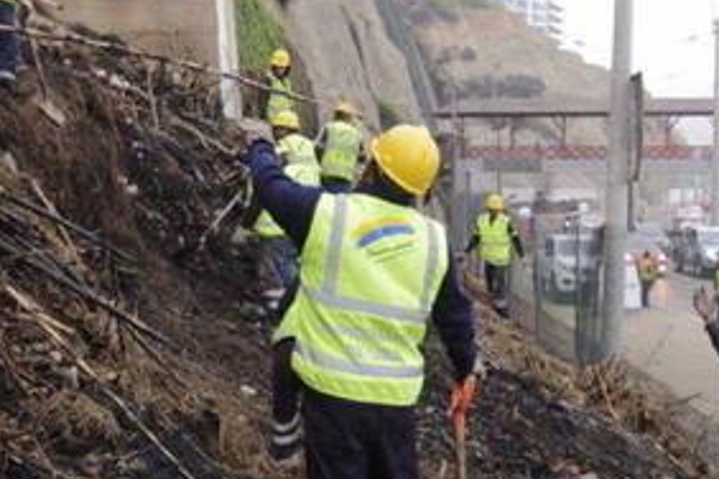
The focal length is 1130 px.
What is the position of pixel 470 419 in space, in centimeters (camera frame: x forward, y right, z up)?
(746, 74, -120)

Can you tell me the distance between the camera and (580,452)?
24.6 feet

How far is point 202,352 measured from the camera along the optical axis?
21.7 feet

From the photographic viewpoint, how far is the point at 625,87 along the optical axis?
11852 mm

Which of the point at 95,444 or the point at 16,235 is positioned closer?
the point at 95,444

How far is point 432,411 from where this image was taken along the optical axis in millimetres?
7327

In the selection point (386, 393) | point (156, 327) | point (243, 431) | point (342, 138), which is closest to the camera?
point (386, 393)

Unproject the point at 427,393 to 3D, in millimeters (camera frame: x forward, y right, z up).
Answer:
(7619, 460, -1049)

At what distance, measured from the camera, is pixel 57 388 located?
477 cm

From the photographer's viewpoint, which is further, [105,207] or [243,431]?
[105,207]

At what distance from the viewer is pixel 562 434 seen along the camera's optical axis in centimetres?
775

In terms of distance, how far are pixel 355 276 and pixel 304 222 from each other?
0.27 metres

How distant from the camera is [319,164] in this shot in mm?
8718

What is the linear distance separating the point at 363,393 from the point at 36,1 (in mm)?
6763

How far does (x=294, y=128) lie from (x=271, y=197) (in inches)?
182

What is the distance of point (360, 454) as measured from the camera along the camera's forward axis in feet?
12.4

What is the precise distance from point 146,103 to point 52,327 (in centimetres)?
512

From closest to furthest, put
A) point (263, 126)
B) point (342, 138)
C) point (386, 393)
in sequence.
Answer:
point (386, 393) → point (342, 138) → point (263, 126)

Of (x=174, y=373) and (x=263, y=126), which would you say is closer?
(x=174, y=373)

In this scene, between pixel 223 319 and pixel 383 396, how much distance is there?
3865 millimetres

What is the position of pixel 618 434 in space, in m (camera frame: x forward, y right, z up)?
(8.34, 1.95, -1.47)

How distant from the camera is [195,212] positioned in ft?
28.2

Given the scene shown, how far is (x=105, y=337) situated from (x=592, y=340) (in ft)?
27.7
